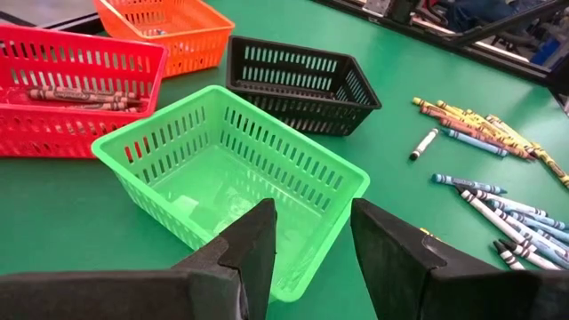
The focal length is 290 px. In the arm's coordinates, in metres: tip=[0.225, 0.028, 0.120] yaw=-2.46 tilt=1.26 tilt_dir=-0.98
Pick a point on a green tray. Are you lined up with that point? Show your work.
Green tray: at (232, 169)
Going straight down, the gripper lands at: (275, 291)
Gap right in the picture ≈ -0.036 m
Gap up in the picture ≈ 0.126 m
Picture right, in the arm's axes = (cos(yaw), sin(yaw)) = (cos(-2.46), sin(-2.46)) = (-0.777, -0.630)
Picture up, in the arm's axes = (-sin(yaw), cos(yaw)) = (0.630, -0.777)
Move = gap right · picture right + gap up · picture up = -0.036 · (-0.777, -0.630) + 0.126 · (0.630, -0.777) = (0.107, -0.075) m
New position = tip + move = (0.225, 0.028) + (0.107, -0.075) = (0.332, -0.047) m
Length of the move = √(0.107² + (-0.075)²) = 0.131 m
Lined up (within 0.02 m)? 0.131 ≥ 0.02, so no
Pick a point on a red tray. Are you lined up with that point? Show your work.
Red tray: at (53, 62)
Going straight down, the gripper lands at: (275, 291)
Gap right in the picture ≈ -0.214 m
Gap up in the picture ≈ 0.187 m
Picture right, in the arm's axes = (cos(yaw), sin(yaw)) = (cos(-2.46), sin(-2.46)) = (-0.777, -0.630)
Picture up, in the arm's axes = (-sin(yaw), cos(yaw)) = (0.630, -0.777)
Move = gap right · picture right + gap up · picture up = -0.214 · (-0.777, -0.630) + 0.187 · (0.630, -0.777) = (0.284, -0.010) m
New position = tip + move = (0.225, 0.028) + (0.284, -0.010) = (0.509, 0.018) m
Length of the move = √(0.284² + (-0.010)²) = 0.284 m
Lined up (within 0.02 m)? 0.284 ≥ 0.02, so no
